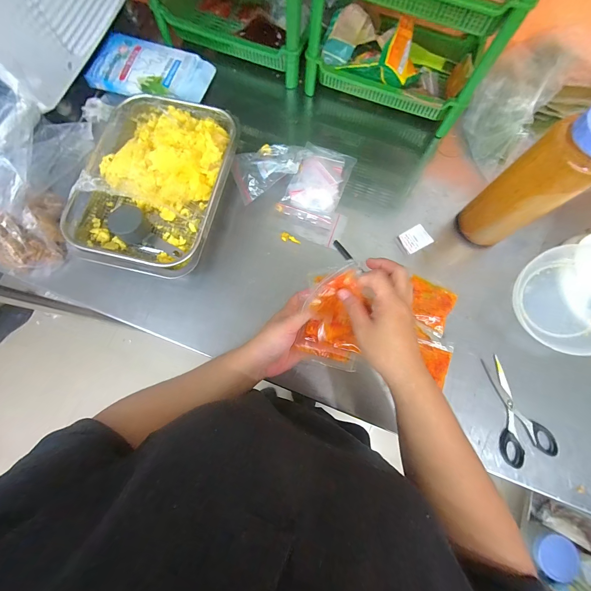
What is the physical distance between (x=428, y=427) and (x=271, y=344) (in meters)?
0.18

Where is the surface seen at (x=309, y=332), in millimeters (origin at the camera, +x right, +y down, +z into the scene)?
(18, 48, 374)

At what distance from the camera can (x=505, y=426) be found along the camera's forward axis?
43.1 centimetres

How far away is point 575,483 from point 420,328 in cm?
30.4

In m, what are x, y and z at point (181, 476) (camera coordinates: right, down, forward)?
(-0.105, 0.168, 0.268)

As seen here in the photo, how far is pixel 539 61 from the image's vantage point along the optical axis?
0.50 metres

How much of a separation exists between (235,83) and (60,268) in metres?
0.49

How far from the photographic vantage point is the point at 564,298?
464mm

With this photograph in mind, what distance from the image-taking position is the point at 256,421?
1.021 ft

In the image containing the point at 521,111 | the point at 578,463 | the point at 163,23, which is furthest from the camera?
the point at 163,23

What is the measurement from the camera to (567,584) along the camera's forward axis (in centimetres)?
92.0

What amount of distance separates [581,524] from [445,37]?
1.42 m

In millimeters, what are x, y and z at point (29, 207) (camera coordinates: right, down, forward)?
(-402, -133, 437)

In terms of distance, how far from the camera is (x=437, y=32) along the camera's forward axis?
562 mm

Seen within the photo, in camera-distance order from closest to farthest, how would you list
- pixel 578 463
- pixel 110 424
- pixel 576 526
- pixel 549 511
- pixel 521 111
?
pixel 110 424
pixel 578 463
pixel 521 111
pixel 576 526
pixel 549 511

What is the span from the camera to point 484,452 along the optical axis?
1.398 ft

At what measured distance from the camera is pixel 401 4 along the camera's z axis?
1.372 ft

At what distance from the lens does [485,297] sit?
472 mm

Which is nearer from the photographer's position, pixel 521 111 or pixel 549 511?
pixel 521 111

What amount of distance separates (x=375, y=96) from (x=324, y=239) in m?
0.30

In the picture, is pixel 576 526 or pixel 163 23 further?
pixel 576 526

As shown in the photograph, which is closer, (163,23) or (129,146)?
(129,146)

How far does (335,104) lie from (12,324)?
154.0cm
